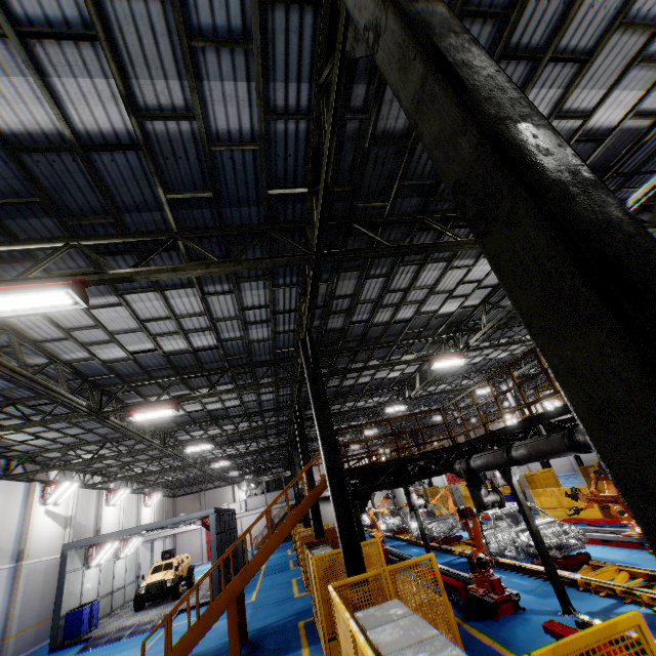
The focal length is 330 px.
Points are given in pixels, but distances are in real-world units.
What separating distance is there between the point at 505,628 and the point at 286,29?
41.0 ft

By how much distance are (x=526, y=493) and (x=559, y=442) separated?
58.4 ft

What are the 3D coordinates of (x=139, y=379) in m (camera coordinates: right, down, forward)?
(-7.36, 2.03, 12.84)

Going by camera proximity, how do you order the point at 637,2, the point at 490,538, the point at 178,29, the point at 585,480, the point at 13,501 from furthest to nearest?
1. the point at 13,501
2. the point at 585,480
3. the point at 490,538
4. the point at 637,2
5. the point at 178,29

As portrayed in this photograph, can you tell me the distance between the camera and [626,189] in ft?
29.5

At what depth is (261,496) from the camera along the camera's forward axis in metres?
34.4

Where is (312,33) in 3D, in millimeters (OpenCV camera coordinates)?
(-220, -4089, 4551)

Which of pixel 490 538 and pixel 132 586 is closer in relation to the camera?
pixel 490 538

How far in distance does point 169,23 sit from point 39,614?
2776 centimetres

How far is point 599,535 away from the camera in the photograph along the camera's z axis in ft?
37.6

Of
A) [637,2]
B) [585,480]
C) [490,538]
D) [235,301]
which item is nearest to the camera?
[637,2]

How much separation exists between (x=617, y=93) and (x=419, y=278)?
5.92 m

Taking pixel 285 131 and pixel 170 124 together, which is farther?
pixel 285 131

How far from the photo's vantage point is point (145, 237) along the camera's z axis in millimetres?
6738

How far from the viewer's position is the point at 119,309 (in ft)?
29.0

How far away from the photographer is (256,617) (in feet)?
43.5

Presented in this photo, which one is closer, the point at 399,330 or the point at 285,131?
the point at 285,131

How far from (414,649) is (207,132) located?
7123 millimetres

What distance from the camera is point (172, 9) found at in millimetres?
3994

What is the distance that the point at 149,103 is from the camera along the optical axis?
15.9 feet

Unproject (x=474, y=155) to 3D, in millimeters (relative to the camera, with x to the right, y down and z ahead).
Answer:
(775, -917, 1741)

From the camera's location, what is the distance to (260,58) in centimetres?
462

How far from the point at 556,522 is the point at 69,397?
16447 mm
